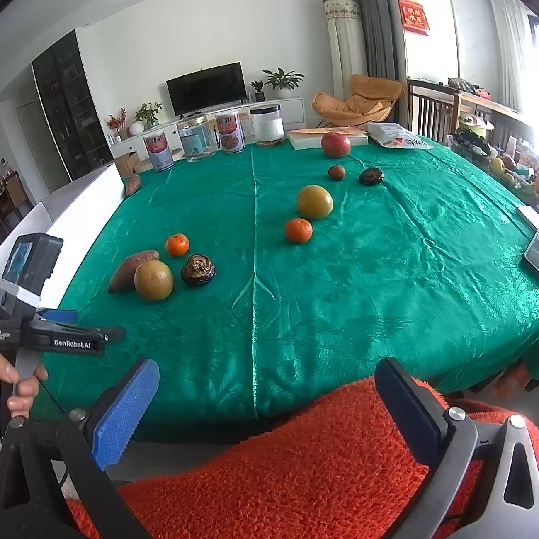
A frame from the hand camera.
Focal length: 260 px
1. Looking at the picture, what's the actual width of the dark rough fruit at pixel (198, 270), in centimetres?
Somewhere near 3.6 cm.
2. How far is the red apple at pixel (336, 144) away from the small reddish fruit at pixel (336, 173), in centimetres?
Approximately 12.7 cm.
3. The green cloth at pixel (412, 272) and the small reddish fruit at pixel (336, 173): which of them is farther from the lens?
The more distant is the small reddish fruit.
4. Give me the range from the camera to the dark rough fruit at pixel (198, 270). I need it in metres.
The depth is 0.282 m.
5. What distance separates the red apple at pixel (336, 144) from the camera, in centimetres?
Around 49.1 cm.
